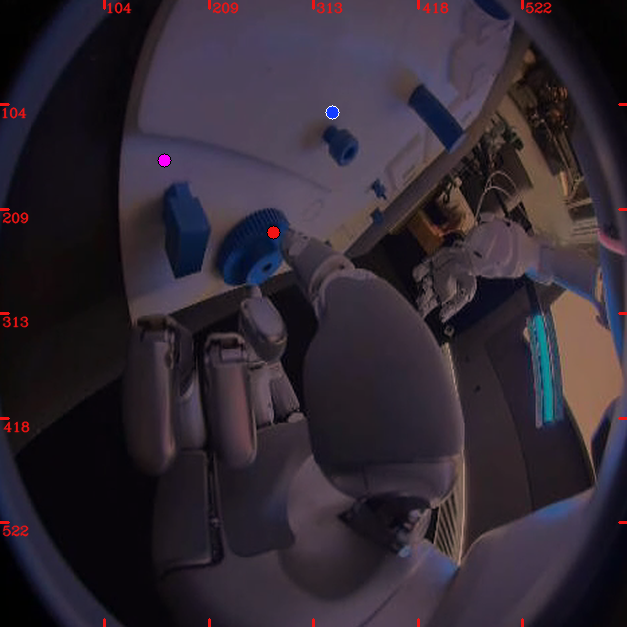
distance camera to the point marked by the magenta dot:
0.045 meters
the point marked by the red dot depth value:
0.120 meters
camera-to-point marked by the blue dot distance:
0.070 meters
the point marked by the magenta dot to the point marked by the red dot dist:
0.080 meters
